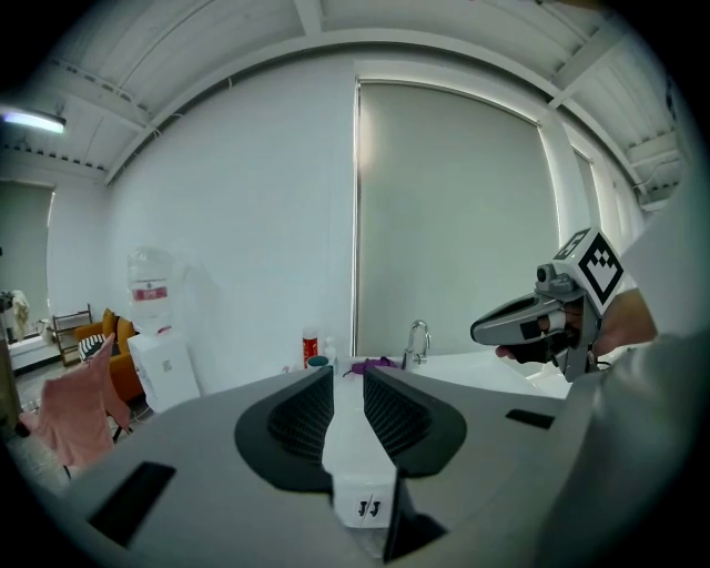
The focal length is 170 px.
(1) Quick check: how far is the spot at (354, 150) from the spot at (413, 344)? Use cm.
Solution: 91.6 cm
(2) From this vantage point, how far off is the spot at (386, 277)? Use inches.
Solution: 32.2 in
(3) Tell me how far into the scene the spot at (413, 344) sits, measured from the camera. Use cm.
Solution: 64.5 cm
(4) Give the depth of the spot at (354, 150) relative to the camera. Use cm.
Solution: 66.8 cm
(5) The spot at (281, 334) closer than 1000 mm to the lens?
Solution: Yes
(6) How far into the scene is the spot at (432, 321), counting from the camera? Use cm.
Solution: 81.4 cm
